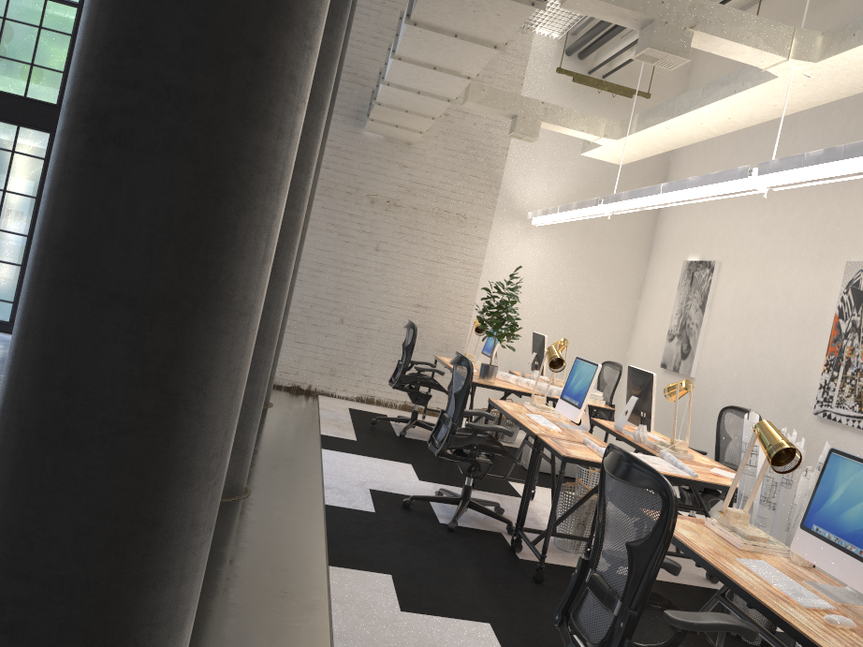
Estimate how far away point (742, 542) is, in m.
3.39
